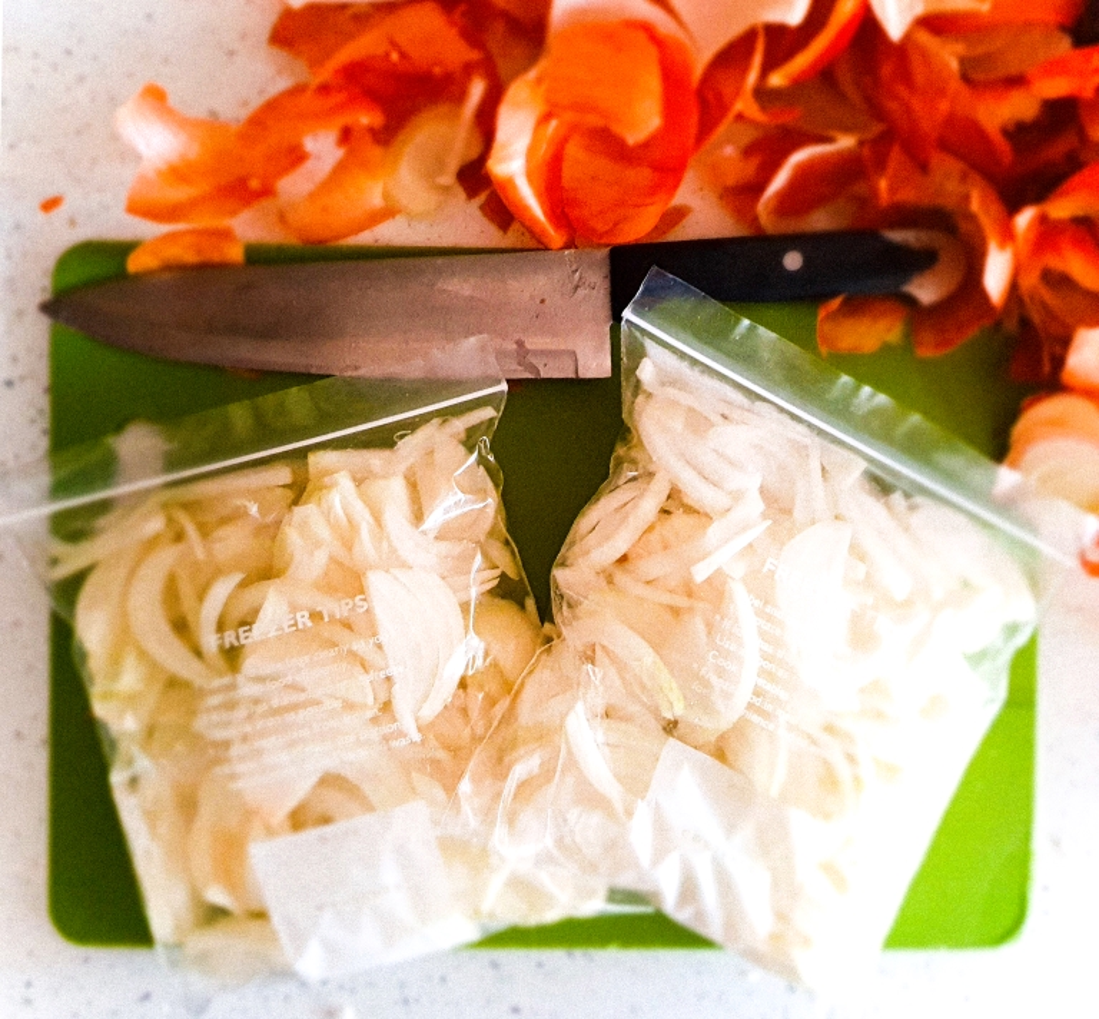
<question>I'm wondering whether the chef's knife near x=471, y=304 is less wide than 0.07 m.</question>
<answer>yes</answer>
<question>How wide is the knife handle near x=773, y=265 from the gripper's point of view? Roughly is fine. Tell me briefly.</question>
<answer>My estimate is 0.02 m.</answer>
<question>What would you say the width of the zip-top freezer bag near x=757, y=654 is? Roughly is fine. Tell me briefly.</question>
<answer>0.19 m</answer>
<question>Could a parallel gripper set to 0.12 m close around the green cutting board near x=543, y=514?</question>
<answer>no</answer>
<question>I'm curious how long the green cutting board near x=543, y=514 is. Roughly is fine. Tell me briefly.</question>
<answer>That's around 0.36 m.</answer>
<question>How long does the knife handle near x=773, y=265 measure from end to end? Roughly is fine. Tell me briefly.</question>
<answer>Estimated 0.12 m.</answer>
